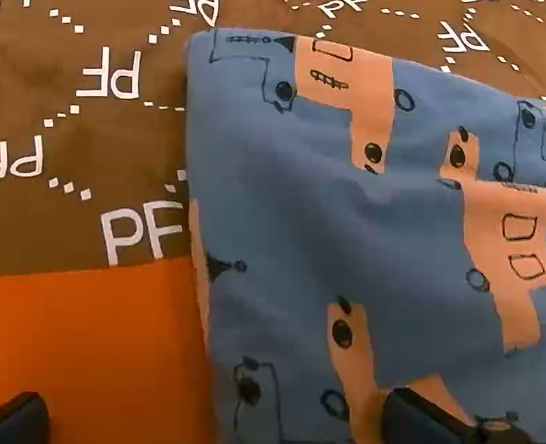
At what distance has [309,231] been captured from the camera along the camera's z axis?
16.3 cm

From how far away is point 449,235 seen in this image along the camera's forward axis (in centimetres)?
16.9

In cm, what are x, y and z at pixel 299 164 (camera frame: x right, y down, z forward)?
(0.9, -1.9, 17.1)

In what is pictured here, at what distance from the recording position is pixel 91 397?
5.74 inches

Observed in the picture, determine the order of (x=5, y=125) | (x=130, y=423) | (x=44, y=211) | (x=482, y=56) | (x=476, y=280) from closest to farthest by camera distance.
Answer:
1. (x=130, y=423)
2. (x=476, y=280)
3. (x=44, y=211)
4. (x=5, y=125)
5. (x=482, y=56)

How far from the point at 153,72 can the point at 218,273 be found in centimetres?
13.9

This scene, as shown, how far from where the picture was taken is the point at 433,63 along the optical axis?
10.47 inches

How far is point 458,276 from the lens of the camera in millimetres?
161

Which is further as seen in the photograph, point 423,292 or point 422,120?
point 422,120

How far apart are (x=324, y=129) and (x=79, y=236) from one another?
99 millimetres

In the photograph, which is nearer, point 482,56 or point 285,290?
point 285,290

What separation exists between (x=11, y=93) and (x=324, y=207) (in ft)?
0.538

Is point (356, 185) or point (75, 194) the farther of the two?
point (75, 194)

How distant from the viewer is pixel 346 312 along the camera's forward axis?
0.508 ft

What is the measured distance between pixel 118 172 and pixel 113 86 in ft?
0.205

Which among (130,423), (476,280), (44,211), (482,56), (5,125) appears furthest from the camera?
(482,56)

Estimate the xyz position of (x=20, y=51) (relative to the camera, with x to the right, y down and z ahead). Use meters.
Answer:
(-0.122, -0.087, 0.226)

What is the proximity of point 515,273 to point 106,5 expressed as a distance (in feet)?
0.762

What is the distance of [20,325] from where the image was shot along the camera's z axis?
0.521ft

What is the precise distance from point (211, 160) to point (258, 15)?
0.166m

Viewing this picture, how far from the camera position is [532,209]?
180 millimetres

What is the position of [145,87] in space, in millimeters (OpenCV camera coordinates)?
(-63, -69, 251)

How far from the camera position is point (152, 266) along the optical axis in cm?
18.3
